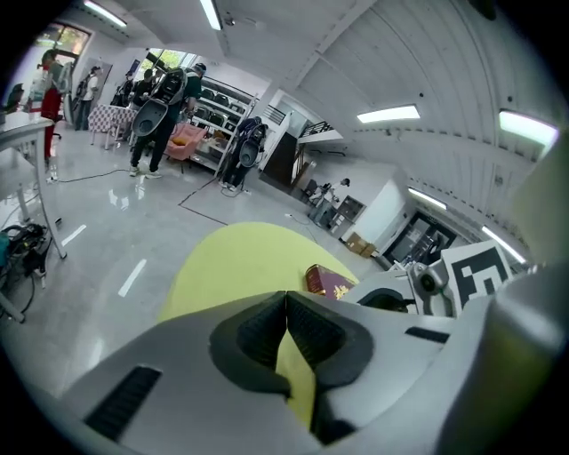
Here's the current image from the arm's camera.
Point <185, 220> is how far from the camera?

Approximately 48.1 inches.

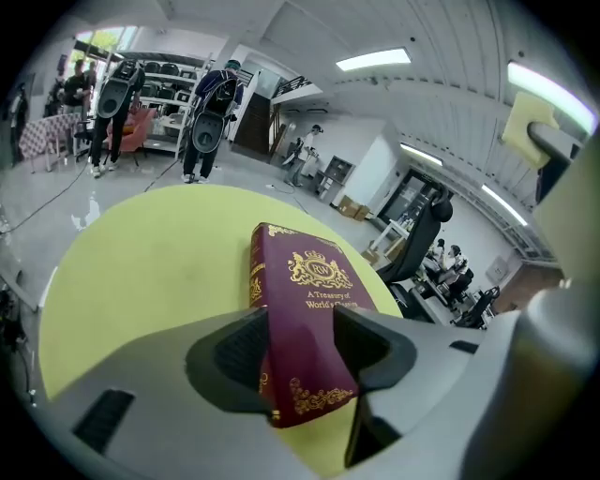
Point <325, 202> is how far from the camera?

Approximately 145.5 inches.

